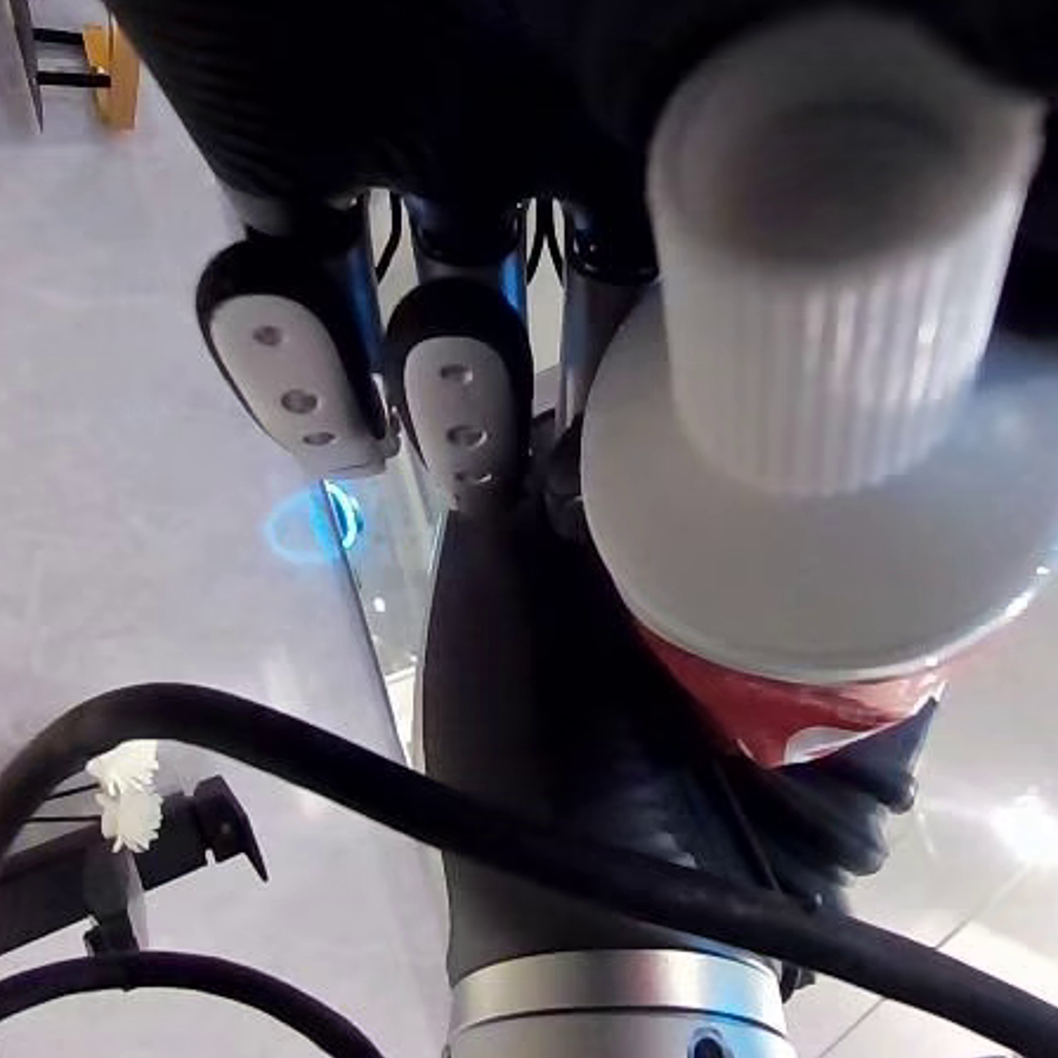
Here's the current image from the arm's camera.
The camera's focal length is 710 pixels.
How long is the white ribbed cap from one end to the other? Give it in centimeters. Number only.
4.4
Not the length, the width: how wide is the white ribbed cap? Give it in centimeters. Number only.
3.0
Report the depth value at the white ribbed cap. Give it in centimeters. Number only.
5.1
